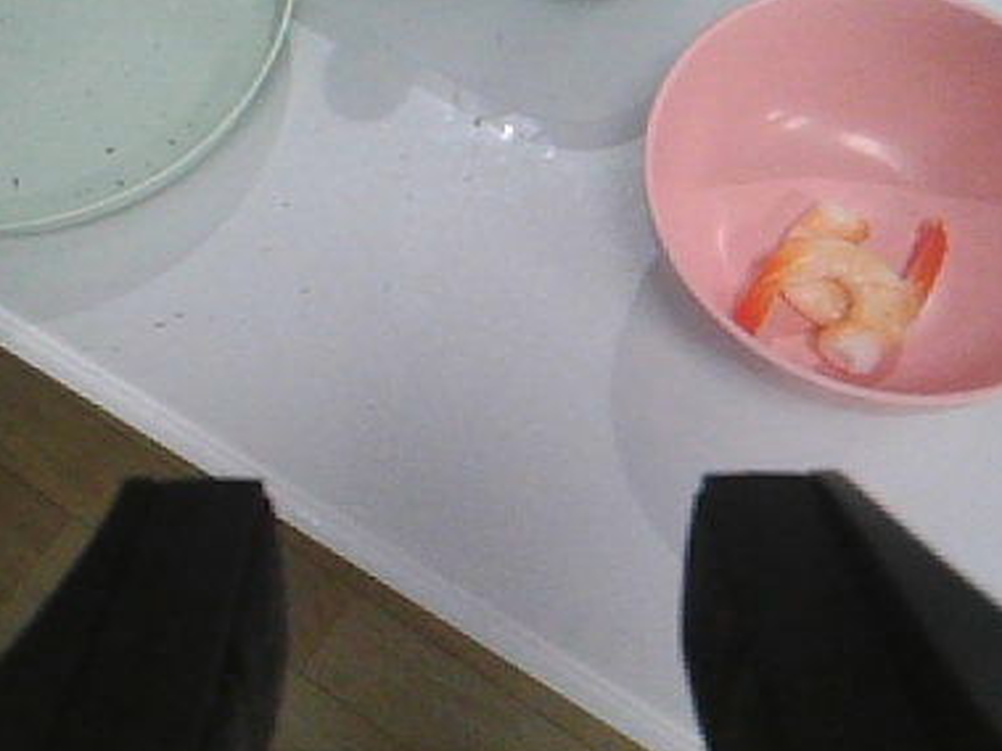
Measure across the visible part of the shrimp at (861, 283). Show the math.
True span ≈ 4.6 cm
Edges: (778, 248), (922, 309)
Apparent span = √((922 - 778)² + (309 - 248)²) = 156 px
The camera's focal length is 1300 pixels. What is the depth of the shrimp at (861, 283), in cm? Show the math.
Depth = focal length × true span / apparent span = 1300 × 4.6 / 156 = 38.3 cm
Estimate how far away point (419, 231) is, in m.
0.42
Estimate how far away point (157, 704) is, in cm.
8.2
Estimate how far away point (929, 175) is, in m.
0.41
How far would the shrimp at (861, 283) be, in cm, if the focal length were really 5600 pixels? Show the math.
Depth = focal length × true span / apparent span = 5600 × 4.6 / 156 = 165.1 cm
